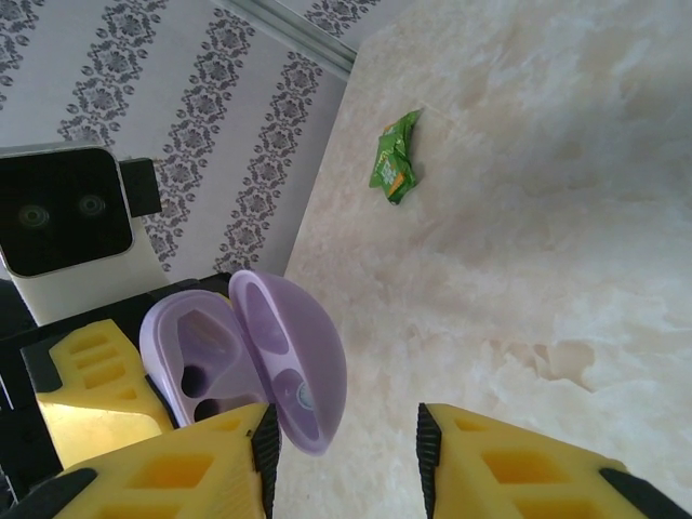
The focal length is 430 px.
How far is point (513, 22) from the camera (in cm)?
39.7
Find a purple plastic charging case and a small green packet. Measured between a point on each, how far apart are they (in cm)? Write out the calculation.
Purple plastic charging case: at (217, 357), depth ≈ 10.7 cm
Small green packet: at (393, 175), depth ≈ 46.1 cm
Gap across the image ≈ 14.5 cm
Depth gap = 46.1 − 10.7 = 35.4 cm
Straight-line distance = √(gap across the image² + depth gap²) = √(14.5² + 35.4²) = 38.3 cm
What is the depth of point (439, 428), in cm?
7.7
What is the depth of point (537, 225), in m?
0.302
